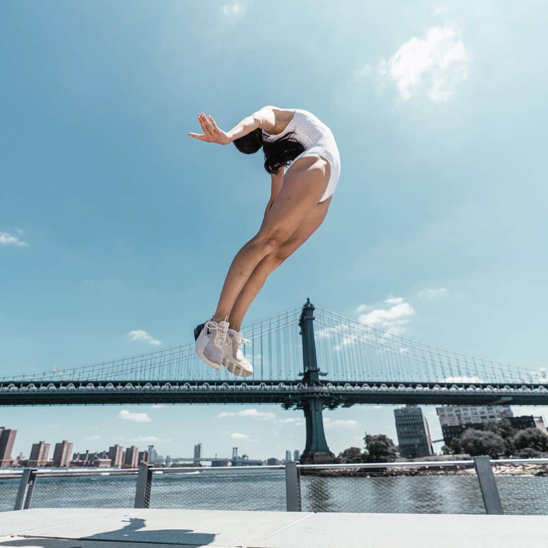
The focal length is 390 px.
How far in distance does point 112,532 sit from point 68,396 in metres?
35.1

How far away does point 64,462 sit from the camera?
66.4m

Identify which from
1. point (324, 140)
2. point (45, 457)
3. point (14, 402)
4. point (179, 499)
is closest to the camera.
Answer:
point (324, 140)

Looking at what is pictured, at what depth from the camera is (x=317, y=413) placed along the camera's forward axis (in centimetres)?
3391

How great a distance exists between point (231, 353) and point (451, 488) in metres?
20.5

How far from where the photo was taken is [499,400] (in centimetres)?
3884

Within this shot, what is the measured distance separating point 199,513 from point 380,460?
4274 cm

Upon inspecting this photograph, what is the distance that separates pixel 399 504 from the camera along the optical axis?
12.3 meters

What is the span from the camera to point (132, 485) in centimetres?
2538

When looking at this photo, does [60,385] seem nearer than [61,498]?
No

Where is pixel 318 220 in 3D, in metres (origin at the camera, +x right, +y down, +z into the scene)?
(0.24, -0.28, 2.07)

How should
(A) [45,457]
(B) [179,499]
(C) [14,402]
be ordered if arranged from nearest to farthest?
(B) [179,499]
(C) [14,402]
(A) [45,457]

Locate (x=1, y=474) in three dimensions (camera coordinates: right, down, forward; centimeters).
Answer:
(-342, 251, 495)

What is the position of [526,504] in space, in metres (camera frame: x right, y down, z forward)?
(7.64, 6.98, 11.93)

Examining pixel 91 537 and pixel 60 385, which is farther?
pixel 60 385

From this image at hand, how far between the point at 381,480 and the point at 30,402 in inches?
1110

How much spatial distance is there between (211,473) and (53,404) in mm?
35651

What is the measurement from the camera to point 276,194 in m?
2.29

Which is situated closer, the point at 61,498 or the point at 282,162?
the point at 282,162

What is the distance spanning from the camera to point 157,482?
3200 centimetres

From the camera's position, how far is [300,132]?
2.02 meters

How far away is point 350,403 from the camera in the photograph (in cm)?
3794

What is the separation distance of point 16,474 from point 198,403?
109 feet
